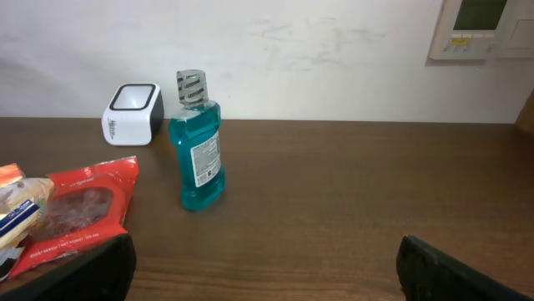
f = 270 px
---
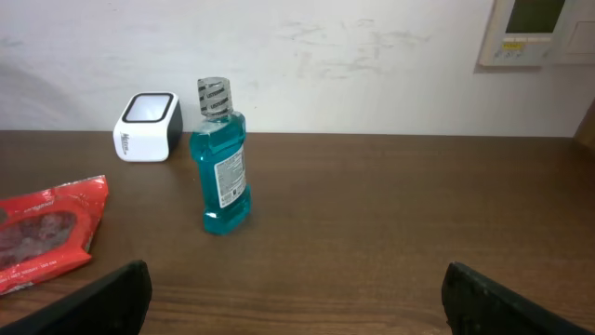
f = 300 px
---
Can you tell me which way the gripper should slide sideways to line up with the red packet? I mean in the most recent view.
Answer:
left
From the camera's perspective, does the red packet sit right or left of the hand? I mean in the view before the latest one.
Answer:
left
